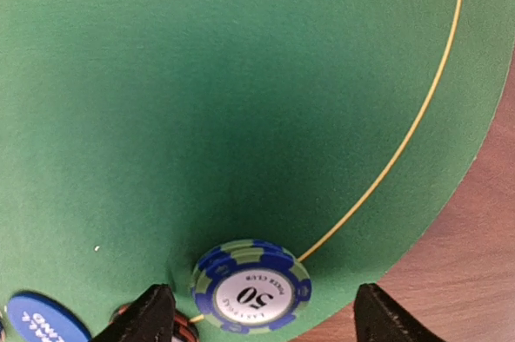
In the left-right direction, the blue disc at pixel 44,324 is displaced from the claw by 10.1 cm to the left.
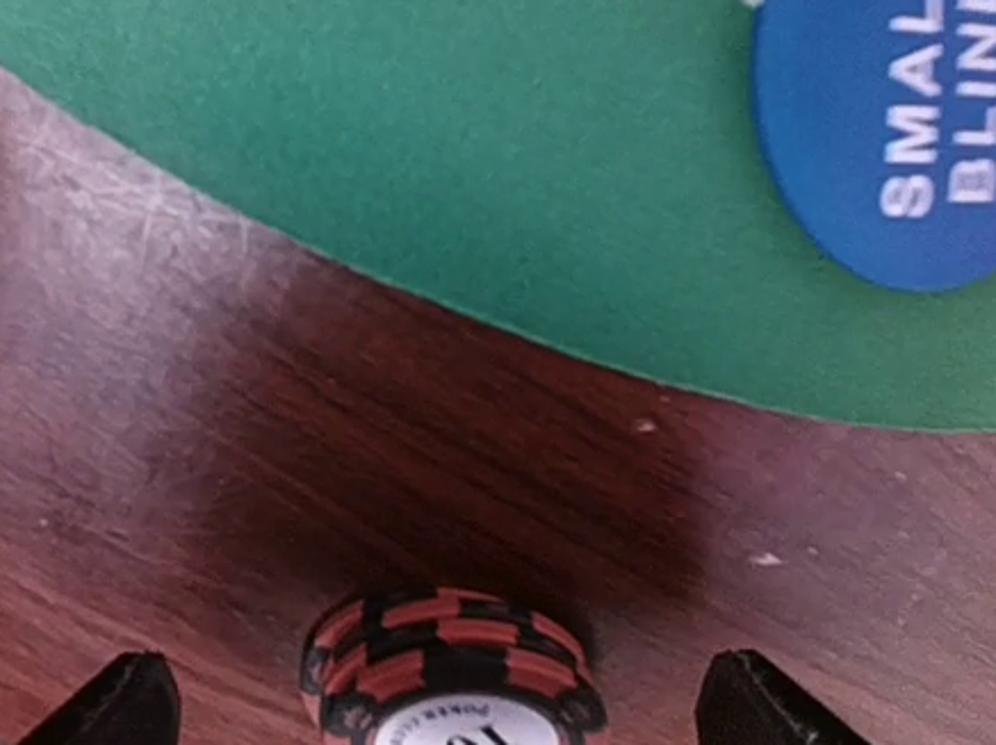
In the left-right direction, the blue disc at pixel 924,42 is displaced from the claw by 5.2 cm to the right.
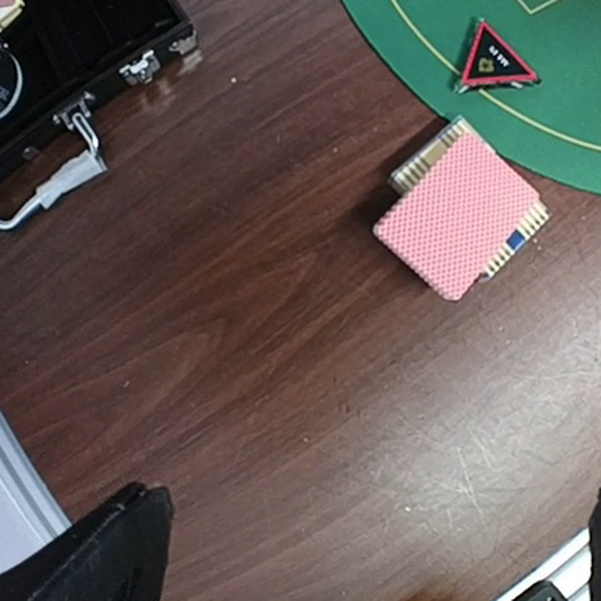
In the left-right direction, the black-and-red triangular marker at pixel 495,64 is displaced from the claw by 8.8 cm to the right.
